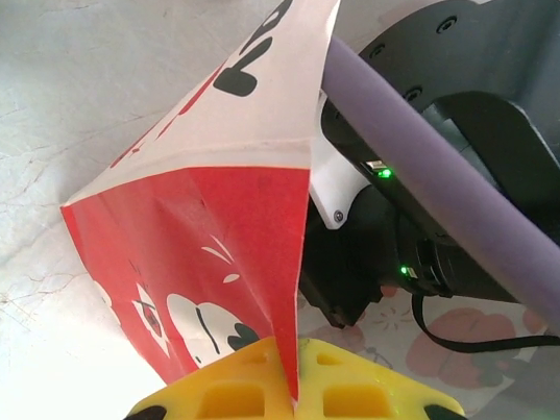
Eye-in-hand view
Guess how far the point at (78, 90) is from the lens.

I'd estimate 27.8cm.

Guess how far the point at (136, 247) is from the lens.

I'd estimate 14.7cm.

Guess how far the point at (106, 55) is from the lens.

I'd estimate 28.7cm.

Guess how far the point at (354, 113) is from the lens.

I'd estimate 7.0cm.

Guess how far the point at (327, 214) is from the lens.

I'd estimate 20.9cm.

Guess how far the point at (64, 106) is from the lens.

I'd estimate 27.4cm.

